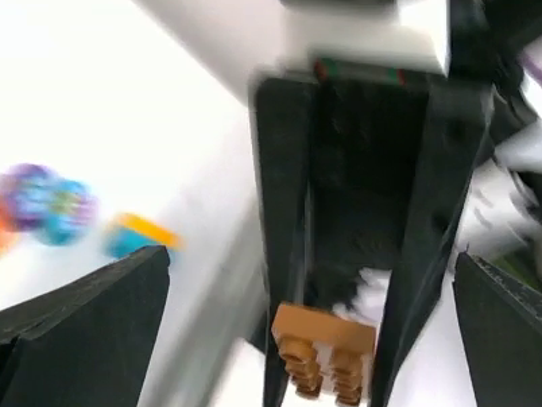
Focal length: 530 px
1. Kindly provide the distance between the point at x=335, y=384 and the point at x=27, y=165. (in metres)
Roughly 0.483m.
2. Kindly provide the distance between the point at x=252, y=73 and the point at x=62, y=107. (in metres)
Roughly 0.333m.
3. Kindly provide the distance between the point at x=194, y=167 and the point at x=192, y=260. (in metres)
Roughly 0.136m.
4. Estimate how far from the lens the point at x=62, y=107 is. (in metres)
Somewhere near 0.632m.
